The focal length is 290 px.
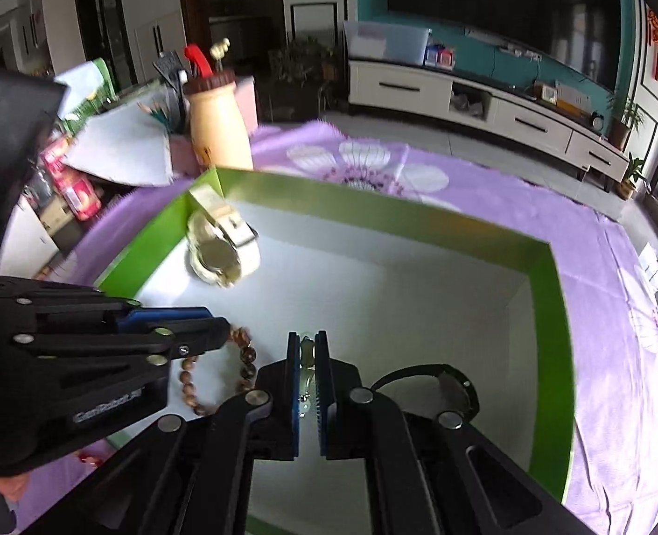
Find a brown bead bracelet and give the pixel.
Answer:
(247, 359)

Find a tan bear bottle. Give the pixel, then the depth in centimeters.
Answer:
[217,123], 27.2 centimeters

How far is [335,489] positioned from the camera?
129 mm

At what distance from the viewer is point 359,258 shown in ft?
0.788

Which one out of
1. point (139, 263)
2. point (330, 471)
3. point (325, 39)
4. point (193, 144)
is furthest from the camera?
point (325, 39)

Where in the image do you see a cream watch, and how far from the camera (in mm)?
[220, 254], 220 mm

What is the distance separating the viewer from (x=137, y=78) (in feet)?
6.281

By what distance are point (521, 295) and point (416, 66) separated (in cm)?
160.8

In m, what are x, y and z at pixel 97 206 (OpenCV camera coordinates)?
(-0.337, -0.091, 0.314)

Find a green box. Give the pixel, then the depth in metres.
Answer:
(551, 319), 0.137 metres

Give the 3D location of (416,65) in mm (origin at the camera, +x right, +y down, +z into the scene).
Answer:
(516, -1133, 1272)

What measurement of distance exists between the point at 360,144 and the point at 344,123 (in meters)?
1.328

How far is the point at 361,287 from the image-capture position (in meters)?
0.225

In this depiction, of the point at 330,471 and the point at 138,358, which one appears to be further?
the point at 330,471

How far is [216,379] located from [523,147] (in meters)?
1.964

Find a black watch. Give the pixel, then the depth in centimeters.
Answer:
[453, 380], 15.0 centimeters

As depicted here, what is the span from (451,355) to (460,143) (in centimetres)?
160.9

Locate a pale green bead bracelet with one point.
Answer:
(307, 361)

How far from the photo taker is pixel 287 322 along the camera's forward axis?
204 millimetres

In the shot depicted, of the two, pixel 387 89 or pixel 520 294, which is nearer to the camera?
pixel 520 294

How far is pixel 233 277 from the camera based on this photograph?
0.209m

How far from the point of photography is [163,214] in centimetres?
17.9

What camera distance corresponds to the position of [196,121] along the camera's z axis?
0.881 feet
